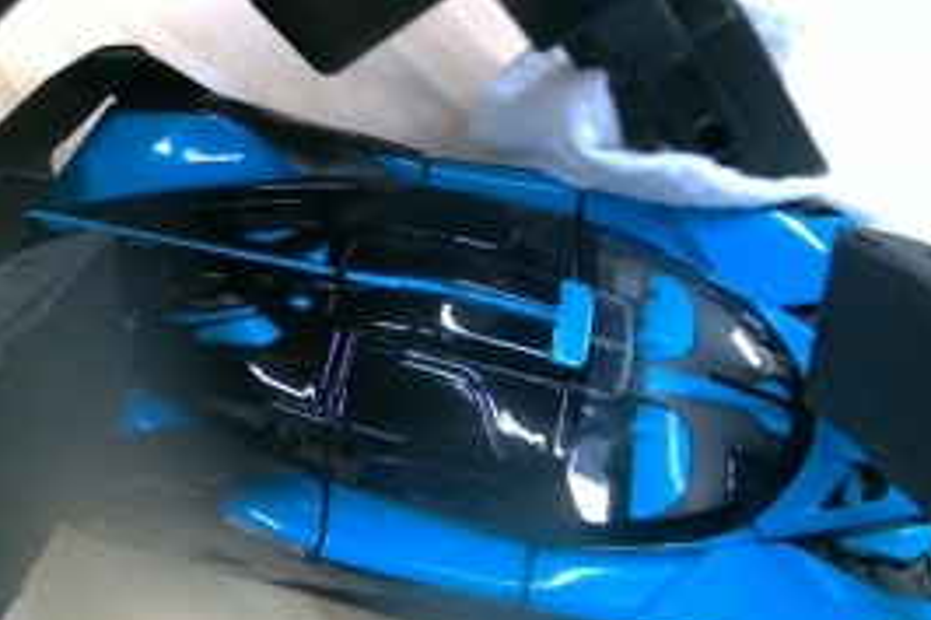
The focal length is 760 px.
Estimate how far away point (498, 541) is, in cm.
8.6
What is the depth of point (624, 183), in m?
0.11
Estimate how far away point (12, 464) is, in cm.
6.3
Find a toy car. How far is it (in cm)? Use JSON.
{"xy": [474, 359], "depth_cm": 8.8}
